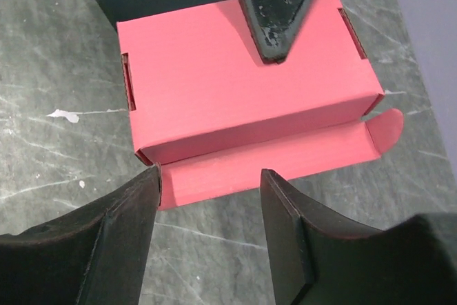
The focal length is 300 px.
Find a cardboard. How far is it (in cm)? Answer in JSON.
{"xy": [234, 115], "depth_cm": 14.7}
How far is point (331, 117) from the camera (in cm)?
15.9
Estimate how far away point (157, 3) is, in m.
0.39
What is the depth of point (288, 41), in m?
0.15
